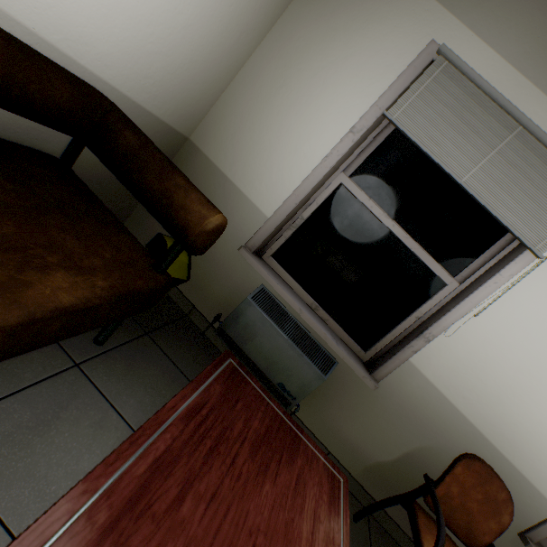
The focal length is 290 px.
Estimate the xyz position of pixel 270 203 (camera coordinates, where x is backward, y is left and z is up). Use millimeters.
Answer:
(-2077, 22, 497)

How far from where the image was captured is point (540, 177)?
1.66 meters

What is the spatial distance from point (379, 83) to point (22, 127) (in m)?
1.95

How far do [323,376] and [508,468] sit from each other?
4.38 ft

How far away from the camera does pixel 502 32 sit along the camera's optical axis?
1.67m

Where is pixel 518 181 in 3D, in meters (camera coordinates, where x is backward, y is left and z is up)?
(-1.68, -1.42, 0.53)

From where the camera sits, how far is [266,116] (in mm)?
2026

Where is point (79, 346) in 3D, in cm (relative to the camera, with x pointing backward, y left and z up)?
(-143, 96, -36)

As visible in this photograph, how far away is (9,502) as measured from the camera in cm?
87

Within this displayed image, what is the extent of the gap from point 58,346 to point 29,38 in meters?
1.25

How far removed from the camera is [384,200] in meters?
2.06

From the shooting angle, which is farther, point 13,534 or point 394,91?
point 394,91

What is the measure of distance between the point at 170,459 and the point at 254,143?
193cm

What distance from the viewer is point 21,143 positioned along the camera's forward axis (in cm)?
135

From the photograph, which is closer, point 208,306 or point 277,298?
point 277,298

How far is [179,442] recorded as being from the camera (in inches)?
32.2

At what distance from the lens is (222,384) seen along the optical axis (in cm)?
114

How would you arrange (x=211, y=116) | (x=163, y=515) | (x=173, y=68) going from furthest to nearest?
(x=211, y=116) > (x=173, y=68) > (x=163, y=515)

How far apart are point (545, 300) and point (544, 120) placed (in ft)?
3.42

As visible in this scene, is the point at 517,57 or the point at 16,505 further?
the point at 517,57

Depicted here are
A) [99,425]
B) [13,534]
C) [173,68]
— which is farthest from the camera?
[173,68]

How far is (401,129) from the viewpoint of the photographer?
1.79m

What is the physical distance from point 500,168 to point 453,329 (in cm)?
101
